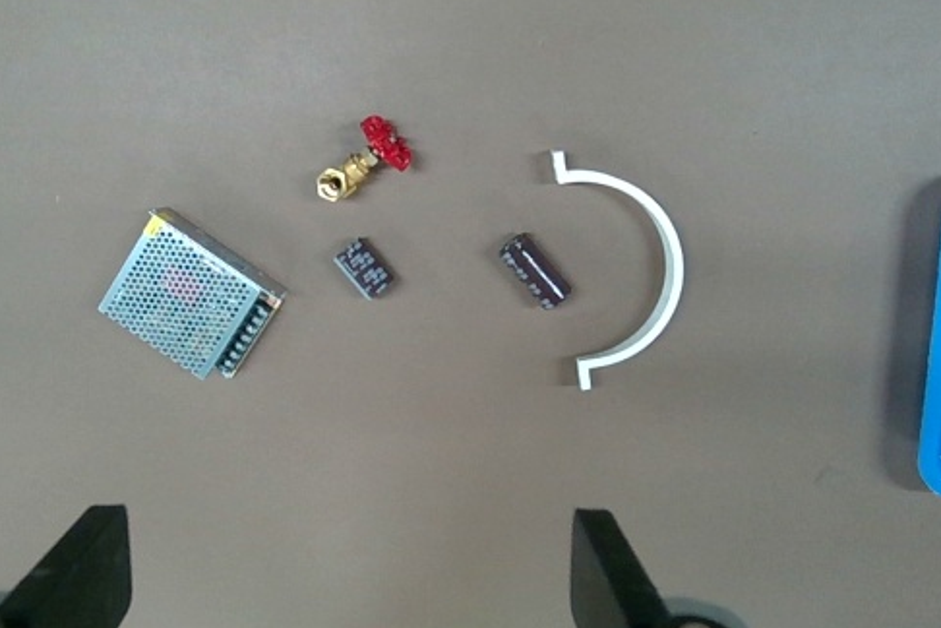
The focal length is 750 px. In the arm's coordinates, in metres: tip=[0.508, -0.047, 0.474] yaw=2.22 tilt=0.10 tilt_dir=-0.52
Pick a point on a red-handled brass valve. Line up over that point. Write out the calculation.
Red-handled brass valve: pixel (388, 150)
Spot straight below the gripper: (438, 266)
Error right in the picture ~ -0.036 m
Error up in the picture ~ 0.098 m
Picture right, in the arm's axes = (cos(yaw), sin(yaw)) = (cos(2.22), sin(2.22)) = (-0.605, 0.797)
Picture up, in the arm's axes = (-sin(yaw), cos(yaw)) = (-0.797, -0.605)
Move = error right * picture right + error up * picture up = -0.036 * (-0.605, 0.797) + 0.098 * (-0.797, -0.605) = (-0.056, -0.088) m
New position = tip + move = (0.508, -0.047) + (-0.056, -0.088) = (0.452, -0.135) m
Length of the move = sqrt((-0.056)**2 + (-0.088)**2) = 0.104 m
Lined up before the move (within 0.02 m)? 0.104 >= 0.02, so no
